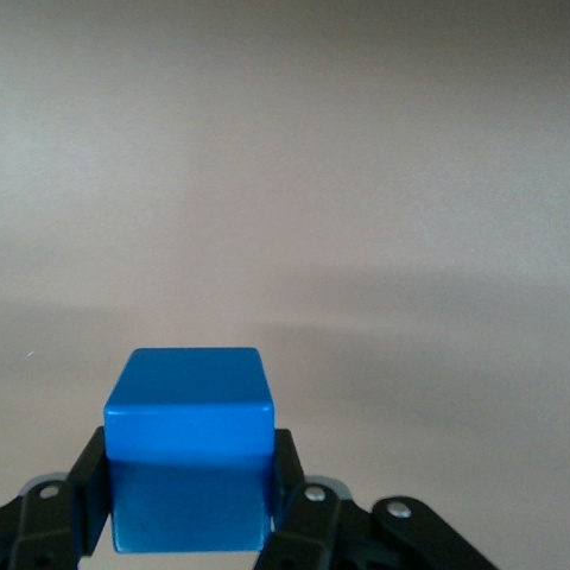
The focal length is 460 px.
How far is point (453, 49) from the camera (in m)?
0.306
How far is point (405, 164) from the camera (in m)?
0.319
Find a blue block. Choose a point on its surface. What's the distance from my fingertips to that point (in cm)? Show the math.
Where the fingertips would meet: pixel (197, 454), depth: about 16.4 cm
Blue block: pixel (189, 412), depth: about 13.2 cm
Ahead = object depth - fingertip depth = 13.2 - 16.4 = -3.2 cm
Right of the fingertips: about 0.0 cm
Down from the fingertips: about -2.4 cm
Distance = sqrt(ahead^2 + right^2 + down^2) = sqrt((-3.2)^2 + 0.0^2 + (-2.4)^2) = 4.0 cm
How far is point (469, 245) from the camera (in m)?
0.326
